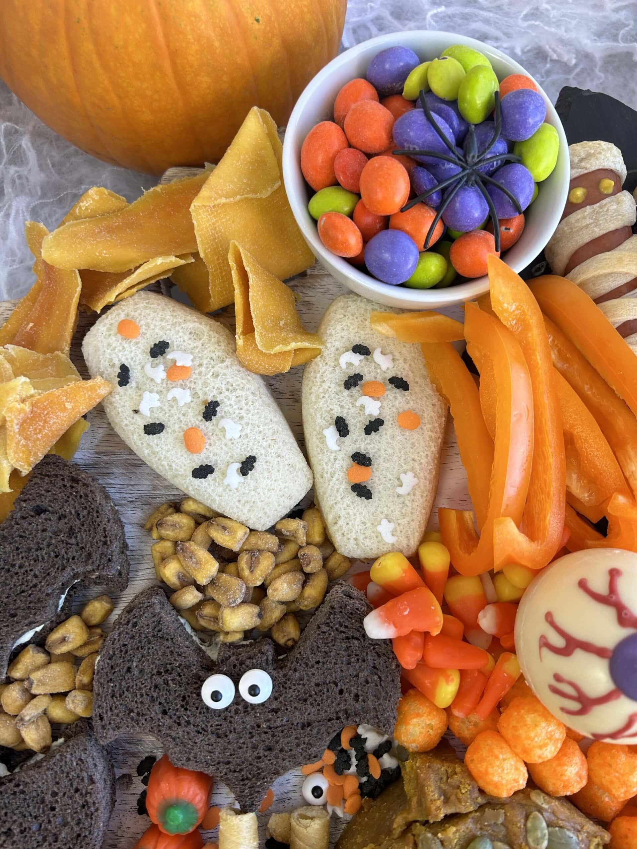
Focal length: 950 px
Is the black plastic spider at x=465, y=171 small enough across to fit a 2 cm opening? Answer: No
